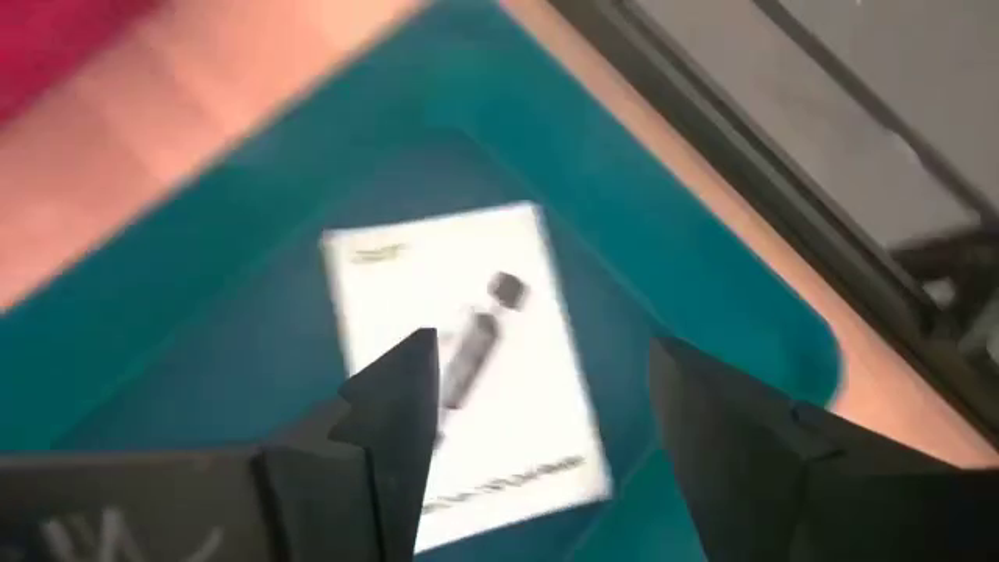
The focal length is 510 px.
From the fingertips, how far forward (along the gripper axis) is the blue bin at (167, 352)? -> 6.8 cm along the approach axis.
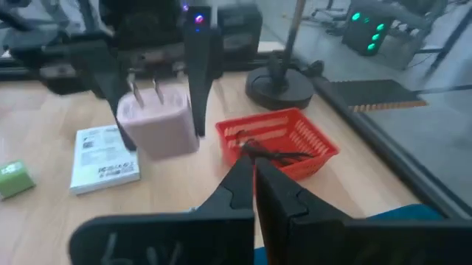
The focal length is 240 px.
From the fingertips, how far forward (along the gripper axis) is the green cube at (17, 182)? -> 15.6 cm along the approach axis.
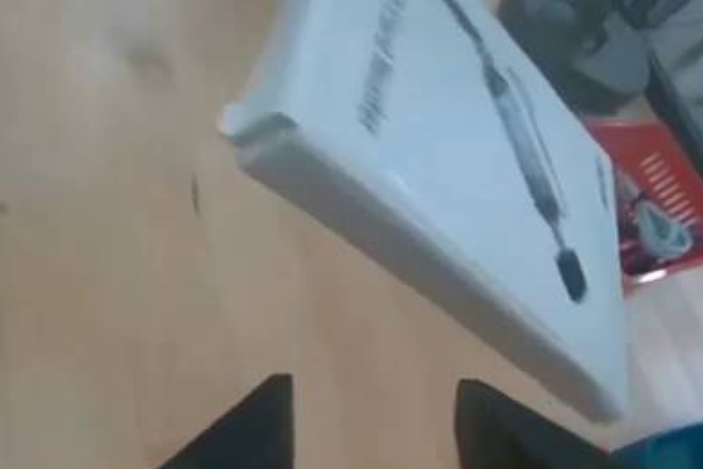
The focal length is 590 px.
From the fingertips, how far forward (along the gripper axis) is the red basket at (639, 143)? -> 35.2 cm along the approach axis.
